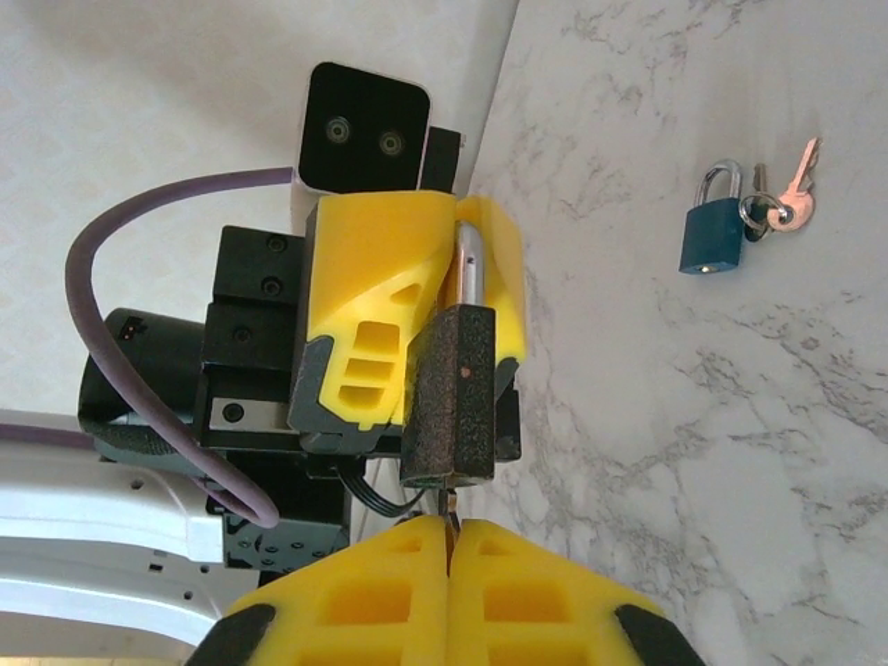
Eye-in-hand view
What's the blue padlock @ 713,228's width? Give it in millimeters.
21 millimeters.

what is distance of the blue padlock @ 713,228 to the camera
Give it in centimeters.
19.9 centimeters.

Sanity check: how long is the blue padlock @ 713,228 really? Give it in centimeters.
4.4 centimeters.

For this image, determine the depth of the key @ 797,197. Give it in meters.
0.177 meters.

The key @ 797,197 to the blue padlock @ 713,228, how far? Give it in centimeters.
2.8 centimeters.

